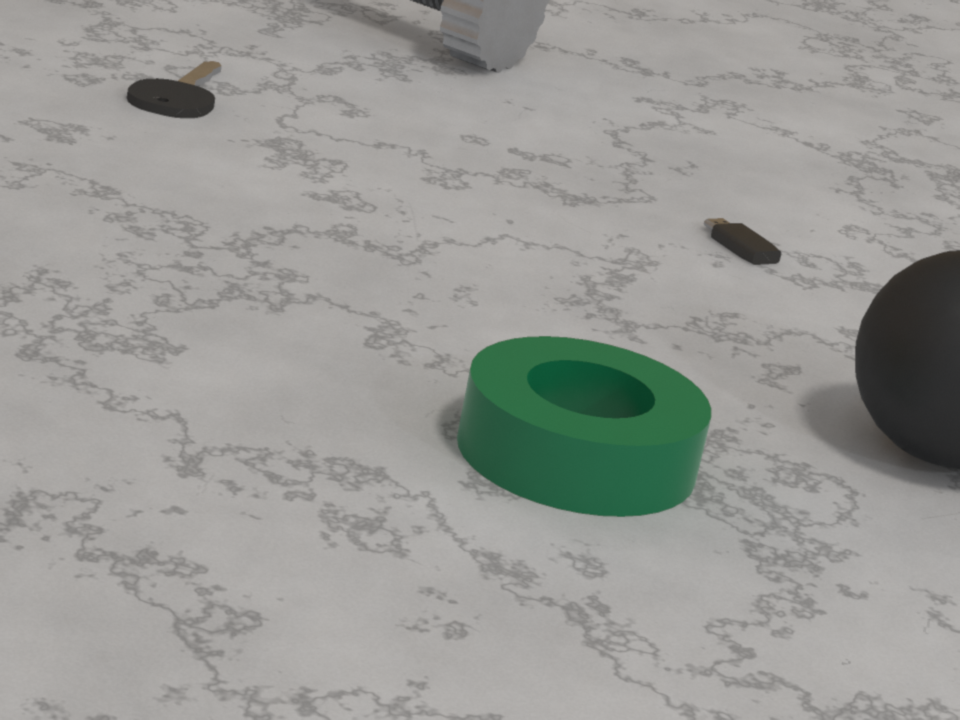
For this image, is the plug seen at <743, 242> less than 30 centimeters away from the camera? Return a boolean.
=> false
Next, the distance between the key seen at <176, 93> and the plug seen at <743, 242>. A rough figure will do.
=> 19 centimeters
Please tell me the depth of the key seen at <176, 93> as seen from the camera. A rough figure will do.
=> 77 centimeters
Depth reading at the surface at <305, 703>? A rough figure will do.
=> 46 centimeters
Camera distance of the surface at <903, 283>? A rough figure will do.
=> 60 centimeters
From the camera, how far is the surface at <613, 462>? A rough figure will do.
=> 55 centimeters
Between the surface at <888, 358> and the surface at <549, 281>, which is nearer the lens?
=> the surface at <888, 358>
